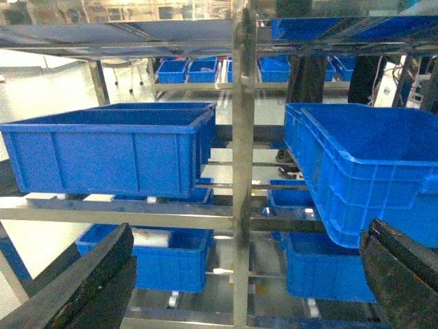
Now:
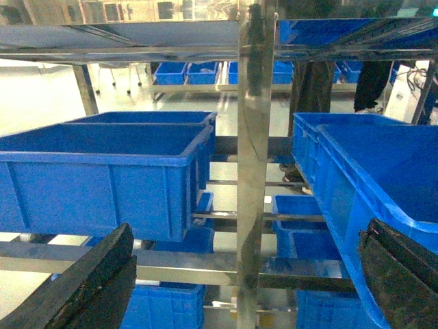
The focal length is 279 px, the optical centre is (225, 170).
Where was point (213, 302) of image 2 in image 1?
[214, 270]
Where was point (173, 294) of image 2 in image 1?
[179, 253]
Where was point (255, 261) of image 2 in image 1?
[247, 206]
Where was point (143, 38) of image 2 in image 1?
[159, 33]
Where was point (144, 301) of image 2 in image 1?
[155, 260]
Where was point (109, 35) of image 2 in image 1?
[135, 31]
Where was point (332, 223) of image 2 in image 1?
[311, 184]
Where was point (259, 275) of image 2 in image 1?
[251, 219]
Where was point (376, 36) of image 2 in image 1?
[341, 31]
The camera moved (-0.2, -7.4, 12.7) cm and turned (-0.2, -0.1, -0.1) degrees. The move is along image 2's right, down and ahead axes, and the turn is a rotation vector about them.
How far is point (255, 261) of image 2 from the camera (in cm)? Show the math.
In image 1: (247, 206)
Lens distortion: small
Without the rotation = (247, 206) rotated by (0.2, 0.1, 0.1) degrees = (247, 205)
Parallax in y = 205 - 261 = -56 px
Pixels from centre = 205 - 170 = 35 px
Depth = (focal length * move down - pixels from centre * move ahead) / parallax = (279 * (-7.4) - 35 * 12.7) / (-56) = (-2064.6 - 444.5) / (-56) = -2509.1 / (-56) = 44.8 cm
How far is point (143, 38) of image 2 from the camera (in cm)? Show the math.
In image 1: (159, 33)
Lens distortion: small
Without the rotation = (159, 33) rotated by (0.2, 0.1, 0.1) degrees = (160, 32)
Parallax in x = 160 - 143 = 17 px
Pixels from centre = 160 - 225 = -65 px
Depth = (focal length * move right - pixels from centre * move ahead) / parallax = (279 * (-0.2) - (-65) * 12.7) / 17 = (-55.8 - (-825.5)) / 17 = 769.7 / 17 = 45.3 cm
